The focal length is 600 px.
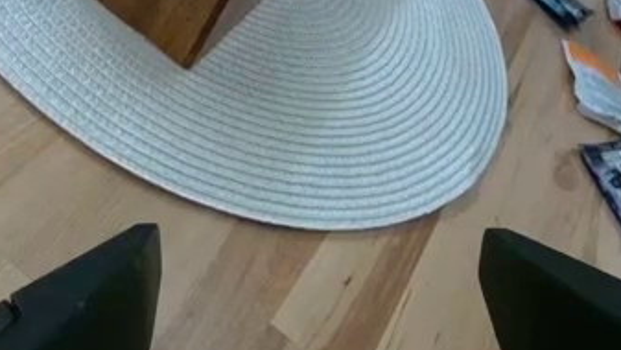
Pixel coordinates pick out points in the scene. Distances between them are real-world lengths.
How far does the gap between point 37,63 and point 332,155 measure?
142 mm

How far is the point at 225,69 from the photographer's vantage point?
29.2cm

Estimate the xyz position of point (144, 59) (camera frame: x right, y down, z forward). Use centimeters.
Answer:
(-7.7, -5.3, 26.9)

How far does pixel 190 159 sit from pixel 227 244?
41mm

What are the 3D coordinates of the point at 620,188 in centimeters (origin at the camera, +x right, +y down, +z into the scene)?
(20.8, 0.9, 41.2)

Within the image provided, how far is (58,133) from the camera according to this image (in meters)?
0.232

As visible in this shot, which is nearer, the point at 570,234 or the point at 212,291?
the point at 212,291

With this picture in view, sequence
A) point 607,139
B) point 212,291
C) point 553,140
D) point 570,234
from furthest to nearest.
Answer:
point 607,139 → point 553,140 → point 570,234 → point 212,291

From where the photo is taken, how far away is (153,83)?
26.6 cm

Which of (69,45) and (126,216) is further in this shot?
(69,45)

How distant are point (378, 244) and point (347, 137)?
5.9cm

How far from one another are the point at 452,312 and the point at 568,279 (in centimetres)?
21.2

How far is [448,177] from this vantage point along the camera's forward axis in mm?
333

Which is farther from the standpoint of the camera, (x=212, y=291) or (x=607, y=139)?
(x=607, y=139)

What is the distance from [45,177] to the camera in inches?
8.69

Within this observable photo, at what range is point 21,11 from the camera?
24.8 centimetres

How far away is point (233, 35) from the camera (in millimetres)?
305

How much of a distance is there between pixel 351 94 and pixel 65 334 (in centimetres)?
27.3

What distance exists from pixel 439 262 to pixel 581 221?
130mm

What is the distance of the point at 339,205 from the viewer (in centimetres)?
28.5

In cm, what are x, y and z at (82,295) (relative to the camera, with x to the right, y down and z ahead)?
(-2.9, 1.5, 7.5)

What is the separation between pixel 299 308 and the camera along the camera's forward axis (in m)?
0.249

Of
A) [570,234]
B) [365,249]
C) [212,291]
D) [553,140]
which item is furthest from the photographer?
[553,140]
